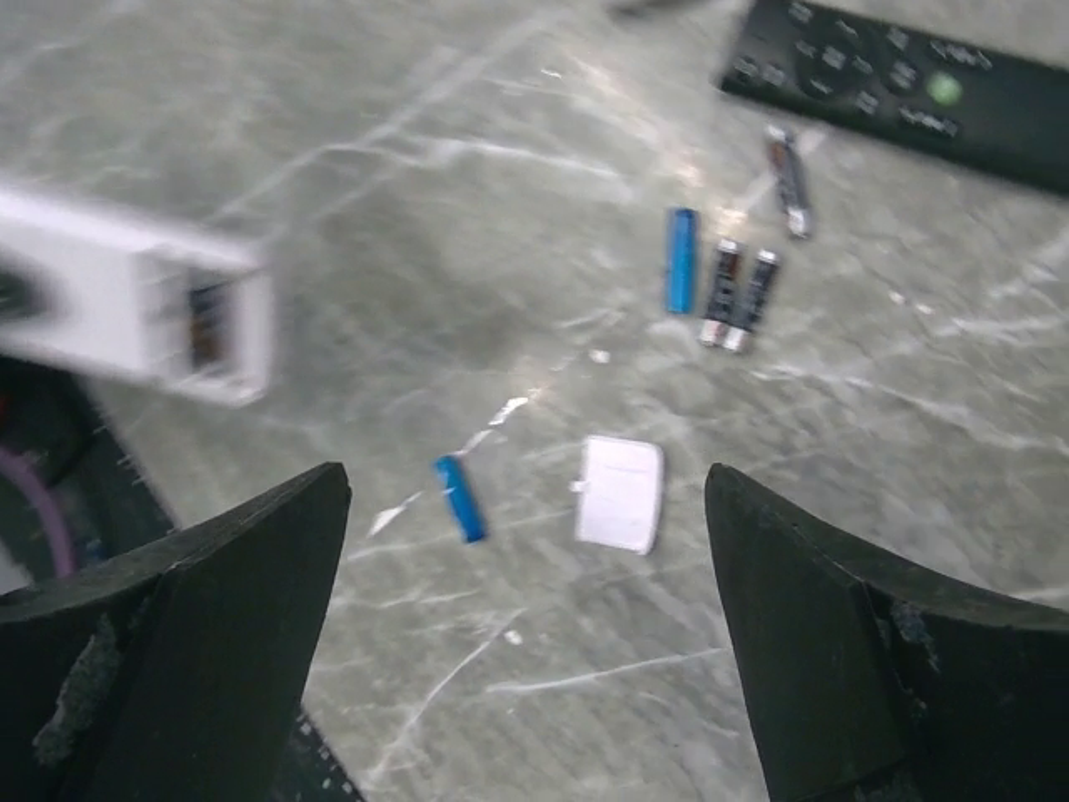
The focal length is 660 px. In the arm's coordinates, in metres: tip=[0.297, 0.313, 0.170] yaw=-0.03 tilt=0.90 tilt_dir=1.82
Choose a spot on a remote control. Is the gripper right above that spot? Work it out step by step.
Remote control: at (986, 109)
Where the gripper would land: (647, 431)
Offset right in the image ≈ 0.123 m
Offset up in the image ≈ 0.119 m
Image right, in the arm's axes = (cos(yaw), sin(yaw)) = (cos(-0.03), sin(-0.03)) = (1.000, -0.030)
Image up, in the arm's axes = (-sin(yaw), cos(yaw)) = (0.030, 1.000)
Move = offset right · image right + offset up · image up = 0.123 · (1.000, -0.030) + 0.119 · (0.030, 1.000) = (0.127, 0.115) m
New position = tip + move = (0.297, 0.313) + (0.127, 0.115) = (0.424, 0.428) m
Length of the move = √(0.127² + 0.115²) = 0.171 m
Lined up (within 0.02 m)? 0.171 ≥ 0.02, so no
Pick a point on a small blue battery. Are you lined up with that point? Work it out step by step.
Small blue battery: at (451, 472)
Where the gripper would land: (647, 431)
Offset right in the image ≈ -0.092 m
Offset up in the image ≈ -0.021 m
Image right, in the arm's axes = (cos(yaw), sin(yaw)) = (cos(-0.03), sin(-0.03)) = (1.000, -0.030)
Image up, in the arm's axes = (-sin(yaw), cos(yaw)) = (0.030, 1.000)
Move = offset right · image right + offset up · image up = -0.092 · (1.000, -0.030) + (-0.021) · (0.030, 1.000) = (-0.093, -0.018) m
New position = tip + move = (0.297, 0.313) + (-0.093, -0.018) = (0.204, 0.295) m
Length of the move = √((-0.093)² + (-0.018)²) = 0.095 m
Lined up (within 0.02 m)? 0.095 ≥ 0.02, so no
